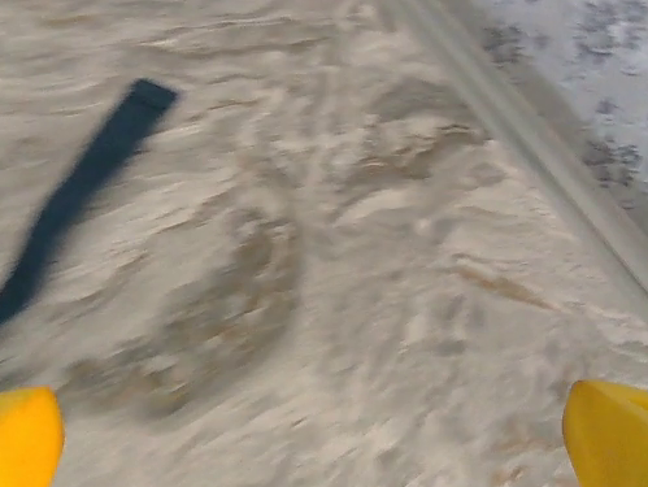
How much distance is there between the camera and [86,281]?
0.726 ft

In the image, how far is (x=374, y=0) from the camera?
32.7cm

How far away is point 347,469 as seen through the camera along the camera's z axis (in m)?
0.203

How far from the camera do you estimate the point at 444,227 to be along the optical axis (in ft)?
0.843

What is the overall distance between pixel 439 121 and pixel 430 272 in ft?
0.310

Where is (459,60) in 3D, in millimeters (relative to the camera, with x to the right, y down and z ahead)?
(85, -115, 316)

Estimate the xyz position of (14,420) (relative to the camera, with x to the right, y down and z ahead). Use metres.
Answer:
(-0.050, 0.028, 0.081)

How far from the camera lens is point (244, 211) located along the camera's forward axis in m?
0.247

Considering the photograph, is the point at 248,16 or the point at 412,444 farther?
the point at 248,16

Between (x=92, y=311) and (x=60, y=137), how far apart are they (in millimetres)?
97

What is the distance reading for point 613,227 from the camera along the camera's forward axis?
0.278m

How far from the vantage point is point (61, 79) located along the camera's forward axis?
0.267 m

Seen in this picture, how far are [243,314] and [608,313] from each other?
17.4cm

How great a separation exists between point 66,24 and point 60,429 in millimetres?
270

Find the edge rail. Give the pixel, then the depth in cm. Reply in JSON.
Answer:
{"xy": [514, 127], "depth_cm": 30.6}

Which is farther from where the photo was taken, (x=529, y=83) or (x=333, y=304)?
(x=529, y=83)

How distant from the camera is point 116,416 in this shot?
200 millimetres
